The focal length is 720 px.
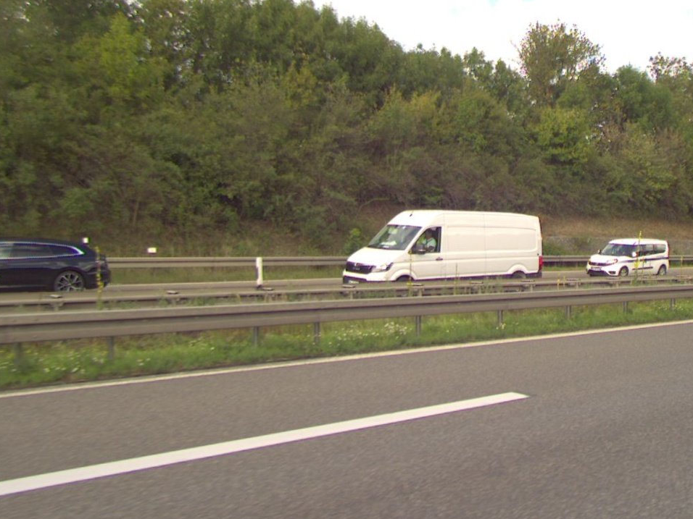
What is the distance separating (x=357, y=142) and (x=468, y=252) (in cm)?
1467

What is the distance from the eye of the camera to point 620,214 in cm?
4611

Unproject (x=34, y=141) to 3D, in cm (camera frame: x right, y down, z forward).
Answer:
(-1028, -381, 2552)

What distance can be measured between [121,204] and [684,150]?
44.1 m

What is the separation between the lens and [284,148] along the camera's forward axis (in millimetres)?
30710

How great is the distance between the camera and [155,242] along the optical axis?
2666 cm

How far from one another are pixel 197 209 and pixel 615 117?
111ft

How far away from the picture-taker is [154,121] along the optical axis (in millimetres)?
28254

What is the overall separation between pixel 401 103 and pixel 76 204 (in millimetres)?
19707

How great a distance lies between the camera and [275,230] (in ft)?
98.1

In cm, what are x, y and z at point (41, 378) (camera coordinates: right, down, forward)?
(-335, 128, 856)

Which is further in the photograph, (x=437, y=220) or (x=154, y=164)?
(x=154, y=164)

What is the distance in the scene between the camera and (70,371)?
8.89 m

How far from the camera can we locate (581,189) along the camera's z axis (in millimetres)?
43109

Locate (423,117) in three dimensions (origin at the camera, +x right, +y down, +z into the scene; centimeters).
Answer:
(412, -719, 3755)

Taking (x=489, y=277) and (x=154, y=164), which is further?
(x=154, y=164)

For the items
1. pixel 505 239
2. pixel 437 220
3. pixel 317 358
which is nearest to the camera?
pixel 317 358

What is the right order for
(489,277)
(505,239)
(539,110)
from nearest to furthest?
(489,277)
(505,239)
(539,110)

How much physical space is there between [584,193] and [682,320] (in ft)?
100

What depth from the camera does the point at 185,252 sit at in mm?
26850

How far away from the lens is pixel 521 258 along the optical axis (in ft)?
71.6

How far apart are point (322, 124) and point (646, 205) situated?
2689 cm

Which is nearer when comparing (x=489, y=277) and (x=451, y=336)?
(x=451, y=336)
